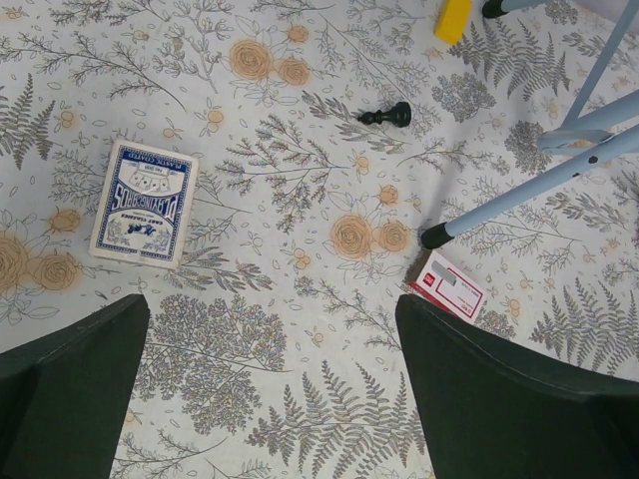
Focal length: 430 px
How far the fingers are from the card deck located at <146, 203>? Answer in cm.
20.5 cm
